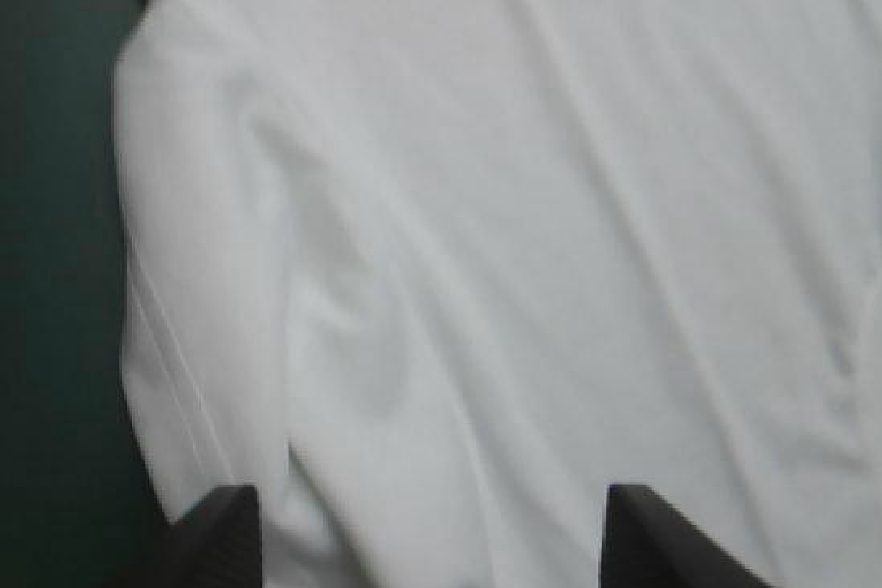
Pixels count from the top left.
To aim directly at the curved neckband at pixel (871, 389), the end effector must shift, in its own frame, down.
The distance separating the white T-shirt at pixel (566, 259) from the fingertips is 16 centimeters.
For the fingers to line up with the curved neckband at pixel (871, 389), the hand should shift 16 centimeters to the right.
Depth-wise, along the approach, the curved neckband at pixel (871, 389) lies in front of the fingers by 17 centimeters.
